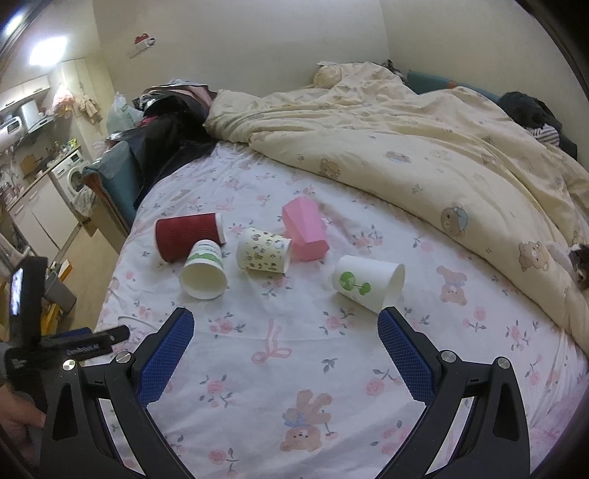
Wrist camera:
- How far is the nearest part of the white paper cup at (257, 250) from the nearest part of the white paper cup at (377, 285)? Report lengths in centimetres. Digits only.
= 7
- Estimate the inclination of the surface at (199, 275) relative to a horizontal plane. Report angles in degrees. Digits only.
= 76
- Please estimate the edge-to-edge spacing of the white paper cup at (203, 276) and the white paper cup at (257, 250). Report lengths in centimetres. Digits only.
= 2
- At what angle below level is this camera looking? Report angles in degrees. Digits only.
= 44
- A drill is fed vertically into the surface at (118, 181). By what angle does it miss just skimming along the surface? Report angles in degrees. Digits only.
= 1
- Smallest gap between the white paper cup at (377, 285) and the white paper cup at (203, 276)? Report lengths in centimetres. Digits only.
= 15
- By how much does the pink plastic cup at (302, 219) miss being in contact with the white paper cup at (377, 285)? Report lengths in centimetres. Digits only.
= 5
